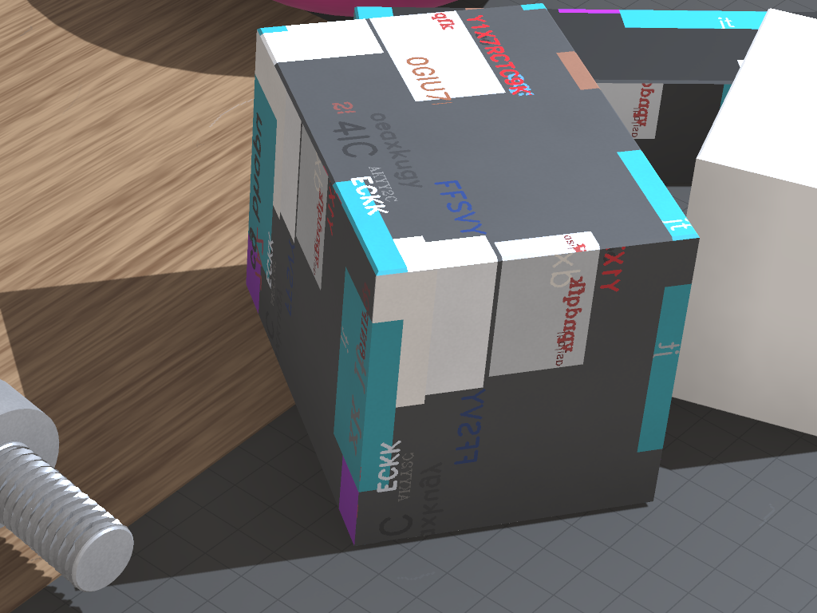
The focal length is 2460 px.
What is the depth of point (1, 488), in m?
0.623
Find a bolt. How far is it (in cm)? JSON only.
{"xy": [53, 501], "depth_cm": 61.7}
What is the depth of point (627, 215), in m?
0.626
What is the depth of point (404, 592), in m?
0.641
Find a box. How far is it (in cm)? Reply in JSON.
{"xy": [463, 270], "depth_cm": 60.5}
